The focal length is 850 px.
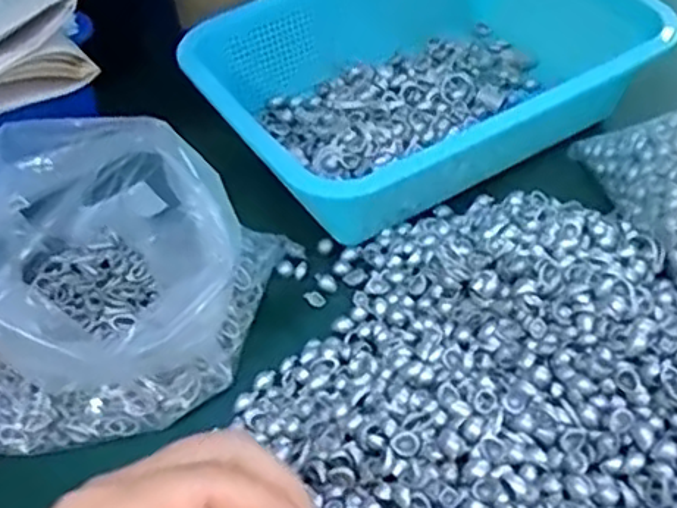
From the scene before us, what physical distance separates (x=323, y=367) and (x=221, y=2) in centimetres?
27.0

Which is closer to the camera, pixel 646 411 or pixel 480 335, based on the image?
pixel 646 411

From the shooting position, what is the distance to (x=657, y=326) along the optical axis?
1.280 feet

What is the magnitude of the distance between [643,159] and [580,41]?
12.8cm

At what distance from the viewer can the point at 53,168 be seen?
0.460 m

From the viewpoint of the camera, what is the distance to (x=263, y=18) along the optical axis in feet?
1.853

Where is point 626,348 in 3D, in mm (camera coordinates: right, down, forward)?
(130, 43, 383)

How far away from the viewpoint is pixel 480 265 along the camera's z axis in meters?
0.440

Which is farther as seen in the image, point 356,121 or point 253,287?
point 356,121

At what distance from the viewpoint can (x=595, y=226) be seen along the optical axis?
1.484ft

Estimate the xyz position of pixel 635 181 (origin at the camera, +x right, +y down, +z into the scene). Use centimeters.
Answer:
(16.3, -4.0, 46.9)

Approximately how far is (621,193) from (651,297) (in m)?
0.088

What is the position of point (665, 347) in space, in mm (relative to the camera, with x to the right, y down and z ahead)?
(146, 42, 381)

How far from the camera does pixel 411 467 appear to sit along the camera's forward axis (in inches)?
13.87

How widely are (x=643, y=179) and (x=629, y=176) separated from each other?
1.3 centimetres

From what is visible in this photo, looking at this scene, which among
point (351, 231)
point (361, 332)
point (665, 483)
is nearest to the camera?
point (665, 483)

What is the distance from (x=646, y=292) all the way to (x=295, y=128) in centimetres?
25.1

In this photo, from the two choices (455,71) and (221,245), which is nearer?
(221,245)

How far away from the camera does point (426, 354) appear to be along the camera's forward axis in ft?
1.378

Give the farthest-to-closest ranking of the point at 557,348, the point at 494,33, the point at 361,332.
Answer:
the point at 494,33 → the point at 361,332 → the point at 557,348

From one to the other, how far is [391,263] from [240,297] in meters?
0.085

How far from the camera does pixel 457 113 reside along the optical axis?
0.560 metres

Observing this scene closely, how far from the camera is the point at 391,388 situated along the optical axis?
0.397 meters
